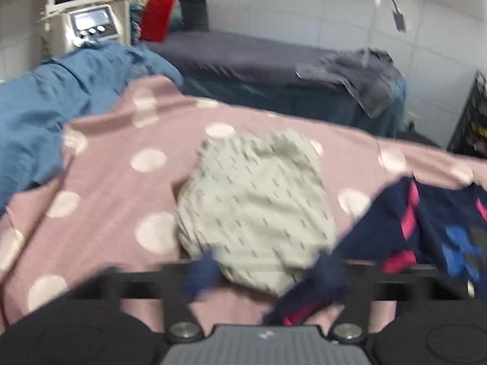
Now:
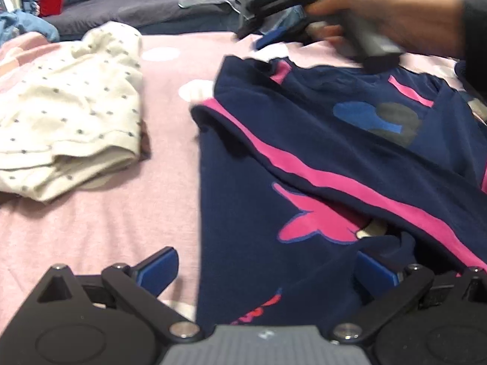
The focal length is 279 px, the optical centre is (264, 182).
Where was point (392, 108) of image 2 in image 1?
[477, 232]
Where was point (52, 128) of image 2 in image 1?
[277, 238]
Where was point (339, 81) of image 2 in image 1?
[445, 205]
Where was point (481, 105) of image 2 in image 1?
out of view
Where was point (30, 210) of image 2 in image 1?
[260, 296]
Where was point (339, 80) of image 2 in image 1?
[445, 204]
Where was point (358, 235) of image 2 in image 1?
hidden
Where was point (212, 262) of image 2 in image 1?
hidden
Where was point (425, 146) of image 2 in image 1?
out of view
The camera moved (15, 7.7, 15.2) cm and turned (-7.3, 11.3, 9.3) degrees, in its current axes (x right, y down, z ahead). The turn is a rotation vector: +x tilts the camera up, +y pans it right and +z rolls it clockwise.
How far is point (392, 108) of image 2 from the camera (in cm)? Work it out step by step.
In image 1: (477, 232)
Lens distortion: too large to triangulate
Estimated depth ≈ 33.3 cm
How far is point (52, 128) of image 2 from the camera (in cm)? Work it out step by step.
In image 1: (277, 238)
Lens distortion: too large to triangulate
Estimated depth ≈ 19.8 cm
